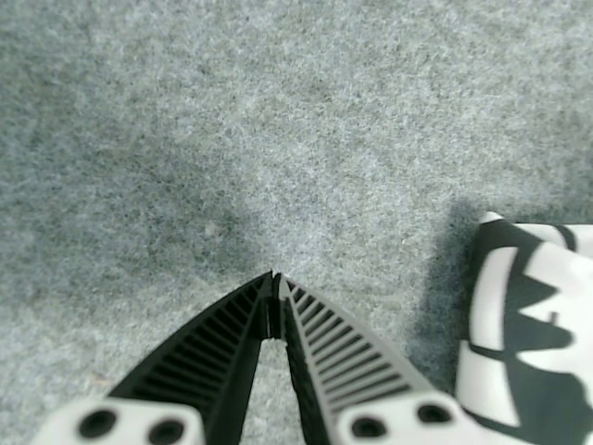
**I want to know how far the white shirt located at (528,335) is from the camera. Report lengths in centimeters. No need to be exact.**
11 cm

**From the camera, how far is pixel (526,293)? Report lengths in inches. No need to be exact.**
5 in

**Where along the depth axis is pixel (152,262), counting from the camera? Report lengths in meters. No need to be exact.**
0.13 m

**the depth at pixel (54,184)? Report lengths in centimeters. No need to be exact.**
12 cm

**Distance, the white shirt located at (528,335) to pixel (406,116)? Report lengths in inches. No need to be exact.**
3 in

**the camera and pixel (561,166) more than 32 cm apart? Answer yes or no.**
no

